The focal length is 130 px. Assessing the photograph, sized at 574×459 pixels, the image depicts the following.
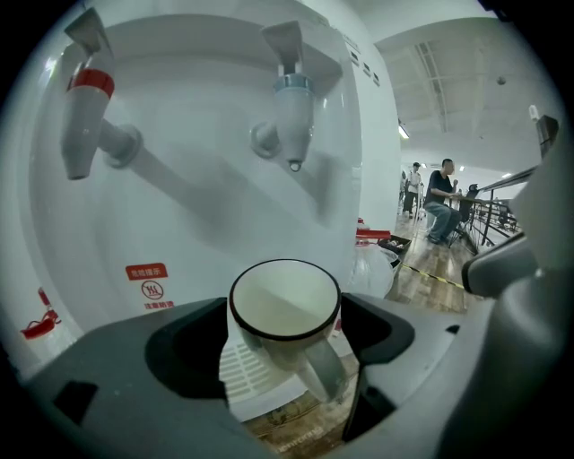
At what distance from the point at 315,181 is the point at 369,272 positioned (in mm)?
339

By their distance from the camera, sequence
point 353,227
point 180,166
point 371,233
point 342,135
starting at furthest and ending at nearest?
point 371,233, point 353,227, point 342,135, point 180,166

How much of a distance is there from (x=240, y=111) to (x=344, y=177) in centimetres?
10.9

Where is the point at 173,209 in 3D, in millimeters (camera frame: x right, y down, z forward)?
(-77, -14, 76)

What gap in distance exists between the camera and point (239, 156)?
0.09 m

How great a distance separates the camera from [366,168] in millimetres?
581

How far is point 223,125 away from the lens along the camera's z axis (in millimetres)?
78

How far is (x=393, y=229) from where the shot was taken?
1.02 meters

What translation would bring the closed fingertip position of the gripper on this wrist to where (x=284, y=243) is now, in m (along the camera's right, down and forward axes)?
(-0.010, -0.041, 0.020)

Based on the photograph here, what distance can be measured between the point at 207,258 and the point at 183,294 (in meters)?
0.04

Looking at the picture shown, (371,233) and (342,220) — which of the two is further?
(371,233)

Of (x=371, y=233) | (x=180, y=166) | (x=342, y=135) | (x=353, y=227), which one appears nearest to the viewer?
(x=180, y=166)

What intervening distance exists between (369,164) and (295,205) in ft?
2.28

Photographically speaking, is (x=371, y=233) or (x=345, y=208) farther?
(x=371, y=233)

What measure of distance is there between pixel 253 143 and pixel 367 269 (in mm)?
391

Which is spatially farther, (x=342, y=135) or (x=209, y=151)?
(x=342, y=135)

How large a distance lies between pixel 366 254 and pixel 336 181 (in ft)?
1.05

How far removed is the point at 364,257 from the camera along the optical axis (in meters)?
0.35

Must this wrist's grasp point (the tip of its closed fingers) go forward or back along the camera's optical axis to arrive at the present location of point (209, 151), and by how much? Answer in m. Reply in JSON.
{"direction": "back", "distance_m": 0.031}

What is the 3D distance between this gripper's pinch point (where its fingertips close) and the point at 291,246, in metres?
0.04

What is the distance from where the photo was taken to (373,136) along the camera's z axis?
1.904ft

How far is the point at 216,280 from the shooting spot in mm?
102

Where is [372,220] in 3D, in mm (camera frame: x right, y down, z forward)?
(500, -60, 712)

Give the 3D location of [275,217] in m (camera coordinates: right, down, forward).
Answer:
(-0.010, -0.011, 0.119)

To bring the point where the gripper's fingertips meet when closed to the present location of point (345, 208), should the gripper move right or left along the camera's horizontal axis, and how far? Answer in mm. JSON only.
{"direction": "right", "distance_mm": 54}

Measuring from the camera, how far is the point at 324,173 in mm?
123

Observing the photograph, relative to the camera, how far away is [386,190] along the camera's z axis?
764 millimetres
